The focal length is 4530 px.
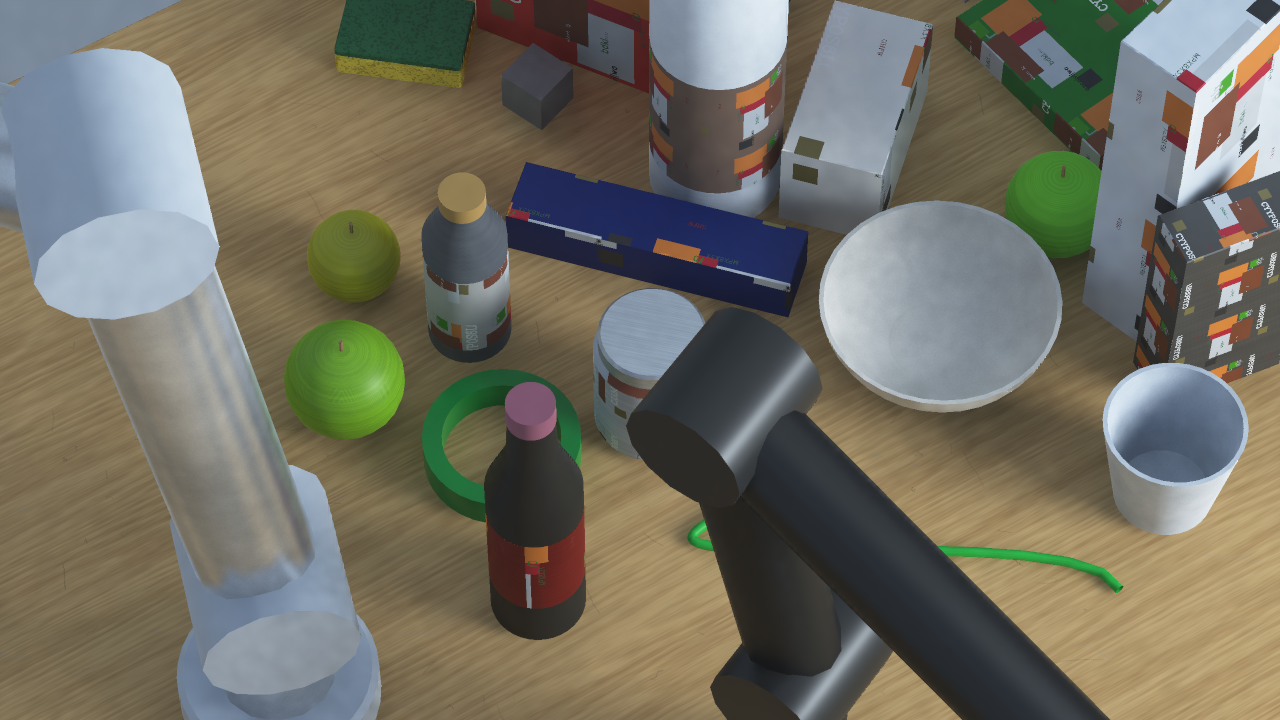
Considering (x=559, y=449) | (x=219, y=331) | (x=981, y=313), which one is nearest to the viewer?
(x=219, y=331)

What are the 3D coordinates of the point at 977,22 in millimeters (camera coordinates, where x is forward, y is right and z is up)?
(3049, 227, 227)

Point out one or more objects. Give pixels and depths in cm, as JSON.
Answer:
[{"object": "box", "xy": [1216, 284], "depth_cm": 280.8}, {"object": "bottle", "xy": [535, 522], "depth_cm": 270.4}]

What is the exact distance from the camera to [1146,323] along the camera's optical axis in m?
2.880

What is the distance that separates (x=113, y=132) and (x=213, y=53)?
2.622 feet

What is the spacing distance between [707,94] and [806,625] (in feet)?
1.494

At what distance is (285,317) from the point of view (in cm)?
295.2

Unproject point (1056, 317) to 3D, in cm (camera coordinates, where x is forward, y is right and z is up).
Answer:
(289.0, 26.6, 2.7)

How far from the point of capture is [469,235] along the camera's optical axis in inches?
111.36

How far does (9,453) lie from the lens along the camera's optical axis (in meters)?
2.897

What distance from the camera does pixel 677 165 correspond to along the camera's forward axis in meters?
2.943

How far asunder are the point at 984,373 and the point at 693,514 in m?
0.214

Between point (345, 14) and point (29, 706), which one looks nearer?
point (29, 706)

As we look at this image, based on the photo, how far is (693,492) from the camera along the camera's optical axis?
7.991ft

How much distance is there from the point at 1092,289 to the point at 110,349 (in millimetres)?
787

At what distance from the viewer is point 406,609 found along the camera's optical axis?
2835 mm

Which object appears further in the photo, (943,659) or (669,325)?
(669,325)

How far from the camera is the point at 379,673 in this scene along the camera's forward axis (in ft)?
9.132
